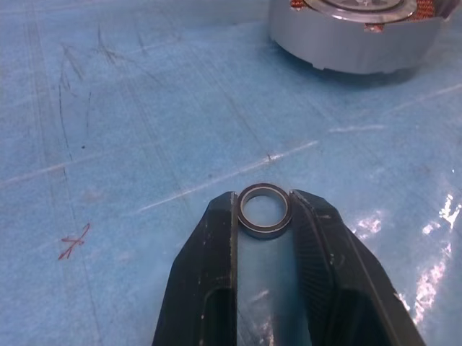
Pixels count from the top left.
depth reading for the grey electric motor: 13.0 centimeters
